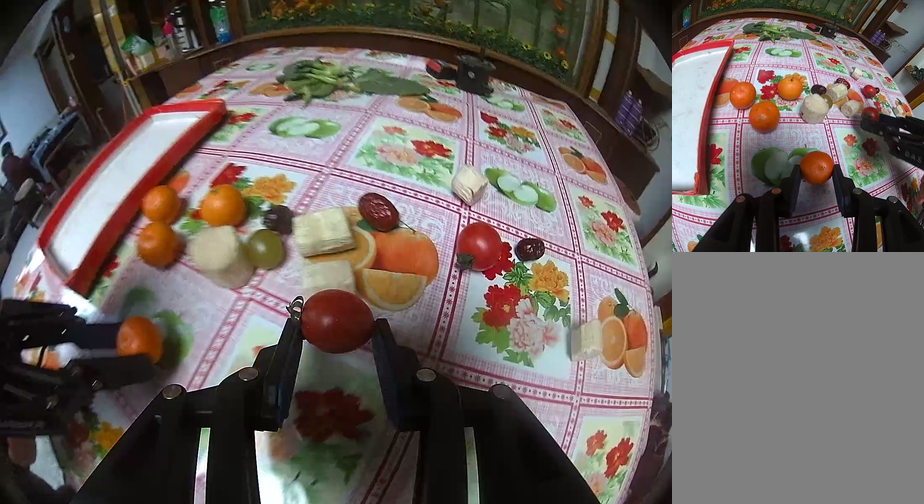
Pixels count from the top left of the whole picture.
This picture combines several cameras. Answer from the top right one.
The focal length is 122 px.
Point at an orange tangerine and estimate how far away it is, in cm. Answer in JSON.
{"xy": [817, 167], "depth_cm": 10.6}
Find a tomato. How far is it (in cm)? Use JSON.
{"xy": [870, 113], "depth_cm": 16.6}
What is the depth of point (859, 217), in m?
0.055
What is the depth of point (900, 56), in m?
1.045
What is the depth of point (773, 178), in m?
0.121
